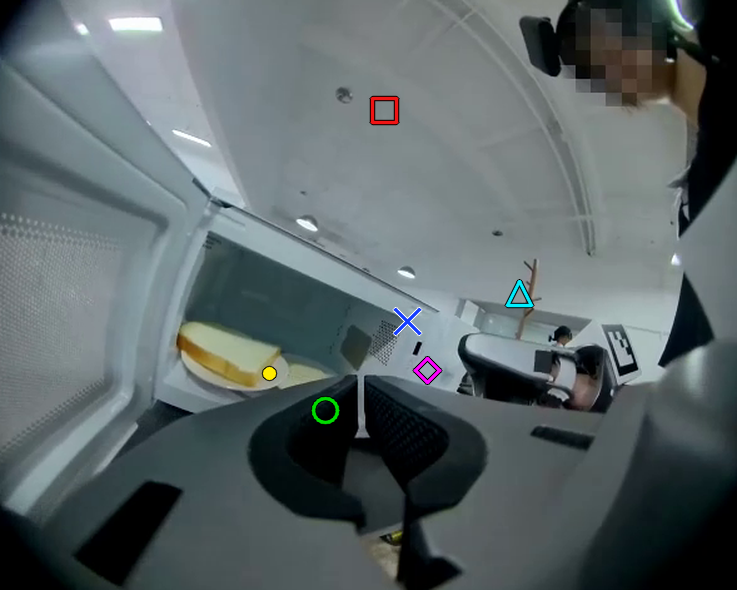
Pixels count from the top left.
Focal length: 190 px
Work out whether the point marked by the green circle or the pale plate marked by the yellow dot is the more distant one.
The pale plate marked by the yellow dot is further away.
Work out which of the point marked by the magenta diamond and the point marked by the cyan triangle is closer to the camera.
The point marked by the magenta diamond.
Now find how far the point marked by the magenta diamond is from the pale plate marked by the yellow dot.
Looks like 8.9 inches.
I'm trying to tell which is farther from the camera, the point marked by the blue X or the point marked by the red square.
The point marked by the red square, it's more distant.
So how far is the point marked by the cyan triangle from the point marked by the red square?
Roughly 169.8 inches.
